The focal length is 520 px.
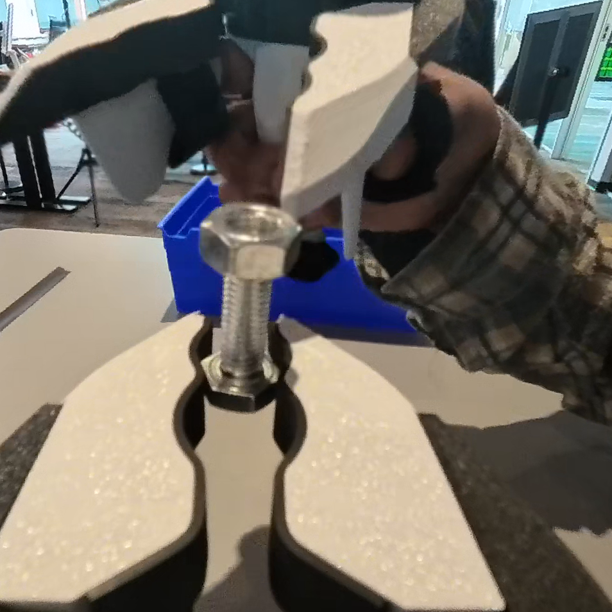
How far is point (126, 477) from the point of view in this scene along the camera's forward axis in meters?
0.074

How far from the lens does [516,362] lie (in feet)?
1.002

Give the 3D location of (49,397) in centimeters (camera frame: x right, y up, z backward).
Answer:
(-22.4, -8.3, -41.9)

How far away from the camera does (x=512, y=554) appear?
0.231 ft

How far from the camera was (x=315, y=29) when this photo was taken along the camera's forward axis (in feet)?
0.510

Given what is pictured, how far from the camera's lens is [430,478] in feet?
0.267

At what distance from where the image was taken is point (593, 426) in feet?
1.432

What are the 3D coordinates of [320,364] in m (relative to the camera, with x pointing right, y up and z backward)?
(0.002, -0.013, -0.107)

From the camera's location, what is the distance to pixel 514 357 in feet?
0.992

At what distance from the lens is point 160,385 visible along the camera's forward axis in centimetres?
9.6

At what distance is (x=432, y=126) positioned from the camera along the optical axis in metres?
0.202

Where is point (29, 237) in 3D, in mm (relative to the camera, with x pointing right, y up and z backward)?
(-424, 96, -754)
